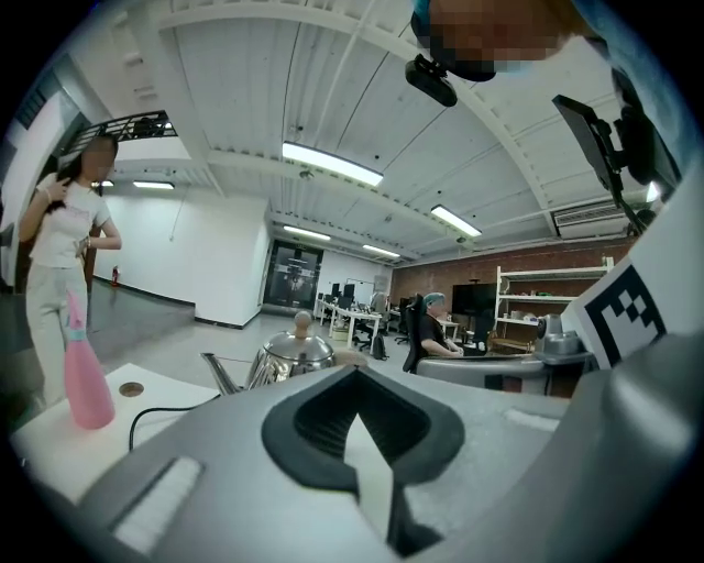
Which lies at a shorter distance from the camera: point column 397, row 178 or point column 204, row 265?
point column 397, row 178

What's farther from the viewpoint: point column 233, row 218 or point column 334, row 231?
point column 334, row 231

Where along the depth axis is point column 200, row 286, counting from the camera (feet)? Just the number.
8.8

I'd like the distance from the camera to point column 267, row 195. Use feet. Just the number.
10.3

